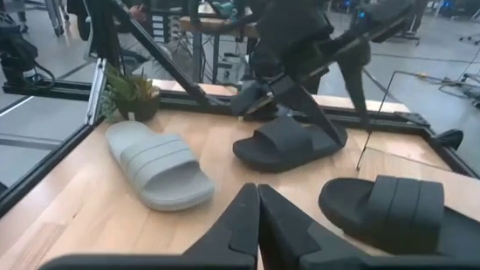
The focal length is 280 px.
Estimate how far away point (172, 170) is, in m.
0.41
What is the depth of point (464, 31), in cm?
493.7
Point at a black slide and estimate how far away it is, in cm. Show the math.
Position in the image: (285, 145)
Edges: (277, 118), (295, 166)
Apparent span = sqrt((295 - 277)**2 + (166 - 118)**2) = 51 px
Actual span ~ 9.6 cm
Distance from the camera = focal length * actual span / apparent span = 280 * 9.6 / 51 = 52.7 cm
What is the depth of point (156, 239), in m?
0.36
